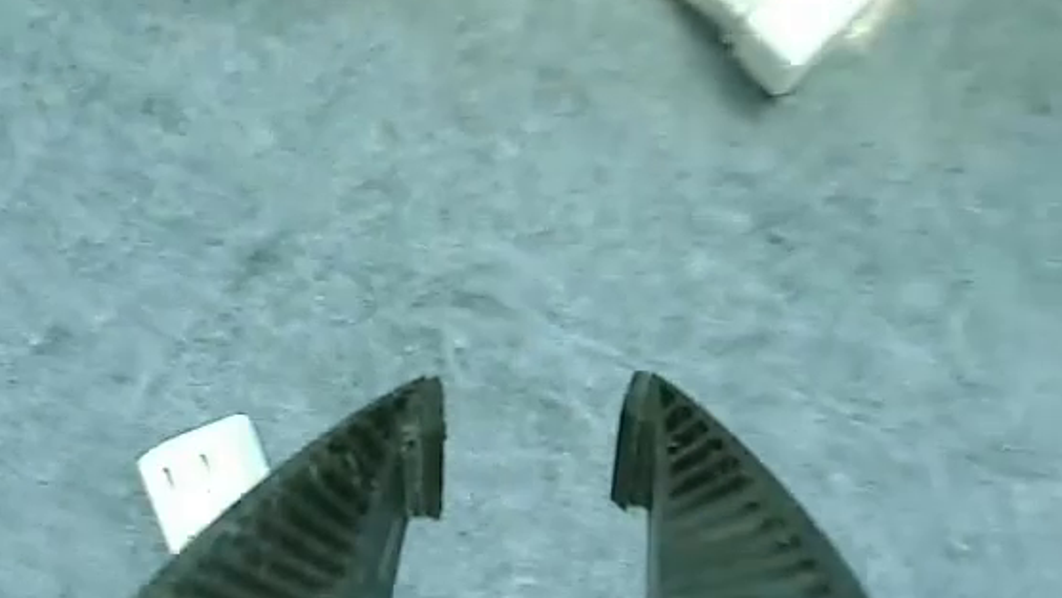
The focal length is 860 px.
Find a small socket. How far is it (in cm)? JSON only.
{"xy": [199, 478], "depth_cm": 25.1}
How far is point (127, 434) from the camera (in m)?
0.271
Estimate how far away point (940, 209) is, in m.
0.252
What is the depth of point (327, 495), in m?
0.102
